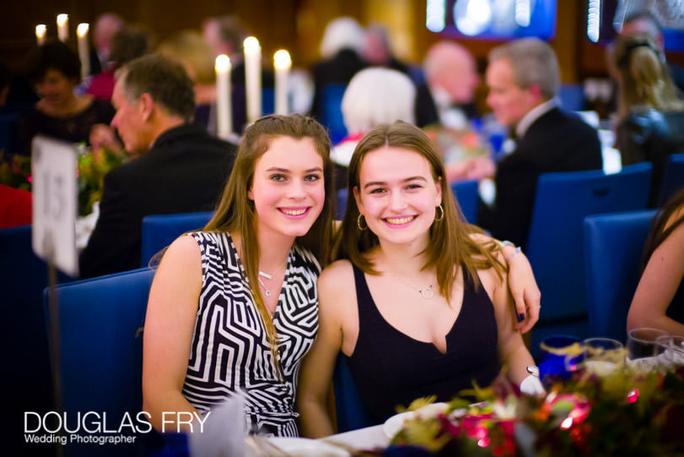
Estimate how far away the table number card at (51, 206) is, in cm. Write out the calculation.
Edge pixels: (54, 139), (55, 266)
Physical size ≈ 19.8 cm
Size in pixels = √((55 − 54)² + (266 − 139)²) = 127 px
Focal length ≈ 660 px
Depth = focal length × physical size ÷ size in pixels = 660 × 19.8 ÷ 127 = 102.9 cm
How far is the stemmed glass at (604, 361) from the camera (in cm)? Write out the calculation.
Edge pixels: (584, 345), (622, 345)
Physical size ≈ 7.5 cm
Size in pixels = 622 − 584 = 38 px
Depth = focal length × physical size ÷ size in pixels = 660 × 7.5 ÷ 38 = 130.3 cm
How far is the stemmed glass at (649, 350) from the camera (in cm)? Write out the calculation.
Edge pixels: (627, 348), (665, 348)
Physical size ≈ 8.6 cm
Size in pixels = 665 − 627 = 38 px
Depth = focal length × physical size ÷ size in pixels = 660 × 8.6 ÷ 38 = 149.4 cm
